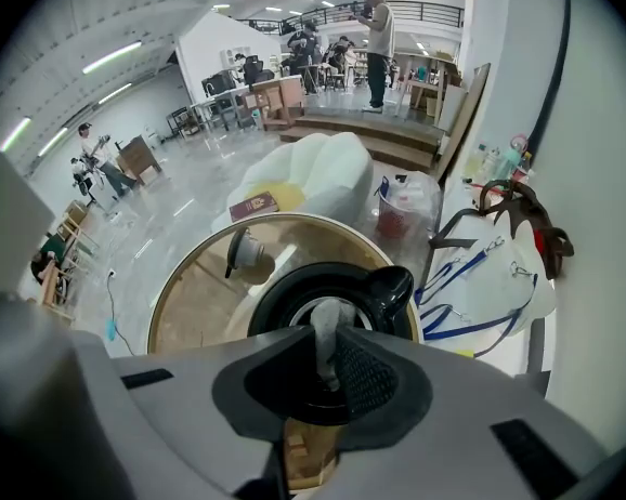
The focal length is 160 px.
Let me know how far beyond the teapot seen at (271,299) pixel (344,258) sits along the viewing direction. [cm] ~27.6 cm
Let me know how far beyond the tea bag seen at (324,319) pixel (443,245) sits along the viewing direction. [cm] ~33.9 cm
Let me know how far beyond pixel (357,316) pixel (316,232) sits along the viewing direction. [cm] ~31.2 cm
